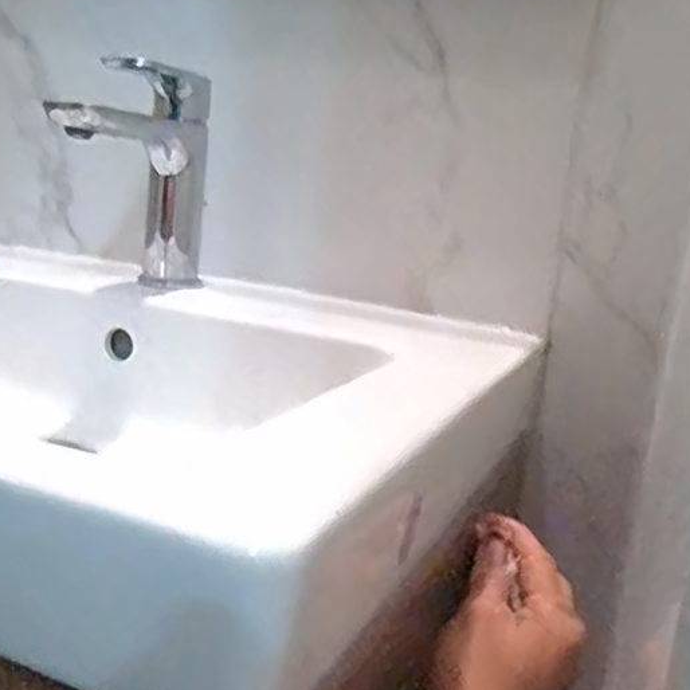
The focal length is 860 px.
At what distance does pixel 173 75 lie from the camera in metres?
0.578

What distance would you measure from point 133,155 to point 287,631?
0.520m

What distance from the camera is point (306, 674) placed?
252 mm

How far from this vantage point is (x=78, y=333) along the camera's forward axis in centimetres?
59.9

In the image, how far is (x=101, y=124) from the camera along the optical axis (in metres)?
0.523

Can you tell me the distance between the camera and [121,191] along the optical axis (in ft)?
2.344

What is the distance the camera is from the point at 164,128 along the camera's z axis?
0.585m

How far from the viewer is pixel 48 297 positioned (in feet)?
1.964

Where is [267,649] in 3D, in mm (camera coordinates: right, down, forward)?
(-22, 87, 246)

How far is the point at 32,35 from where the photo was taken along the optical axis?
0.701 metres

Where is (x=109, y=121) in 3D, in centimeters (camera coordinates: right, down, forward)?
(-14.7, -14.0, 52.8)

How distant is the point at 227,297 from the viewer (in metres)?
0.630

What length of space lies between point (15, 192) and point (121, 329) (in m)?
0.265

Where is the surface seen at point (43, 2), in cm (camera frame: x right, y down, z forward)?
(-24.6, -27.9, 68.4)
